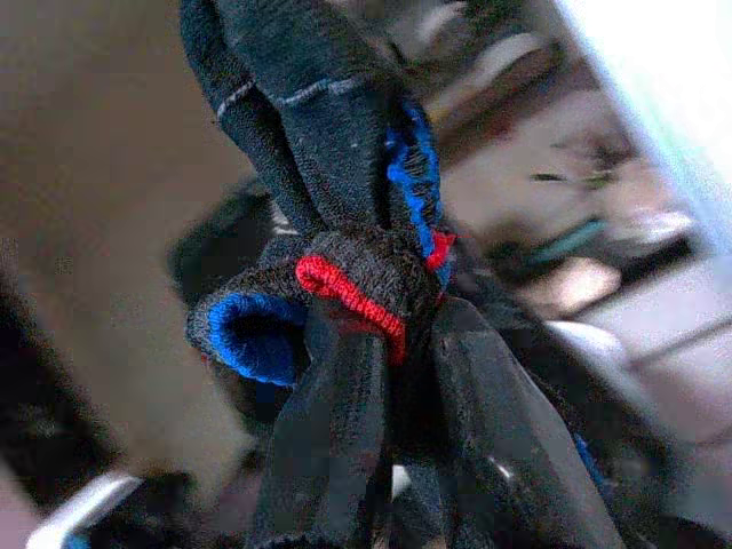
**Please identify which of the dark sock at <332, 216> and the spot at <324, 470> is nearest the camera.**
the spot at <324, 470>

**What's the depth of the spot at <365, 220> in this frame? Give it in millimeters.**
around 100 mm

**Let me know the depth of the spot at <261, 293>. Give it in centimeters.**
around 9.6 cm

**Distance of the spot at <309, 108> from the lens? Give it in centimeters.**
around 9.4 cm

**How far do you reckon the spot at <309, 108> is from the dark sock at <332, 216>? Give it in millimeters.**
around 25 mm

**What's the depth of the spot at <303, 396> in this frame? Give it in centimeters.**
around 6.6 cm

